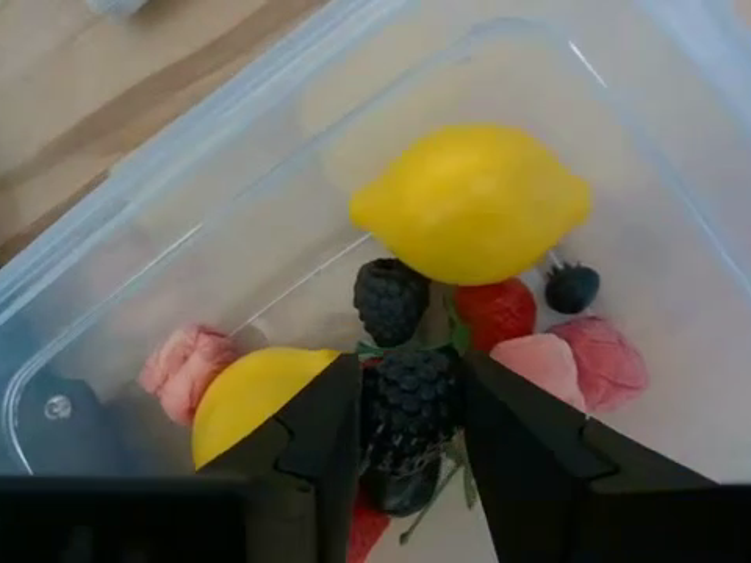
**how wide the small dark berry at <570, 288> is in mm? No need to be exact.**
roughly 15 mm

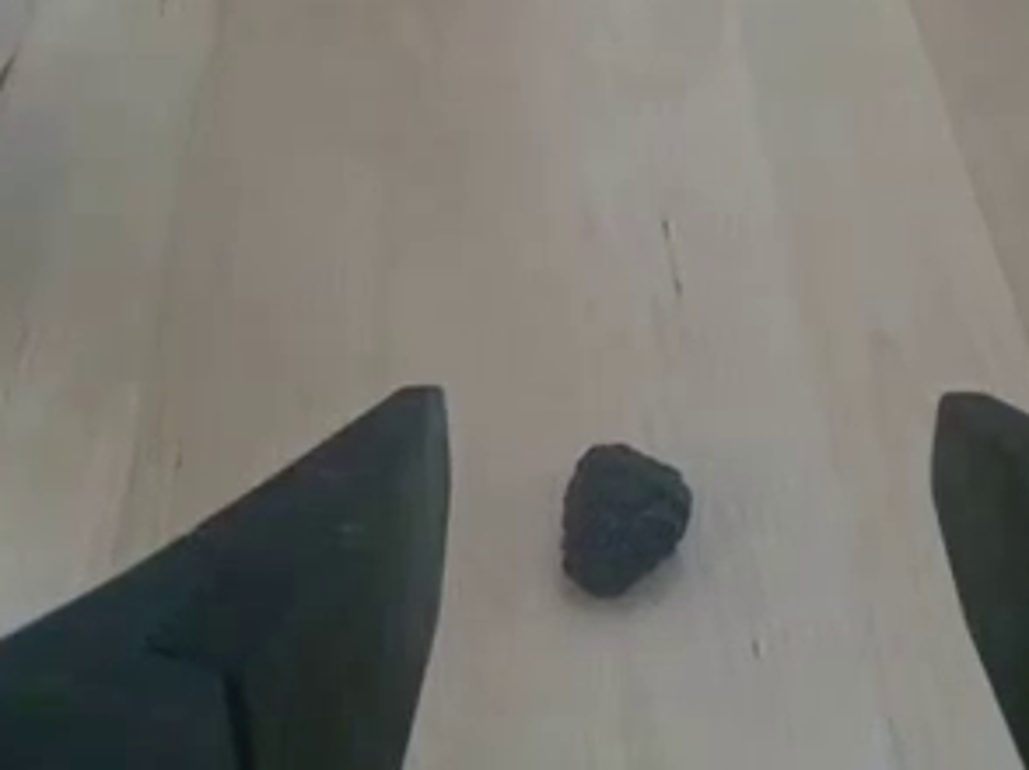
**how wide the dark berry at <628, 523> is in mm? No need to be exact.**
roughly 22 mm

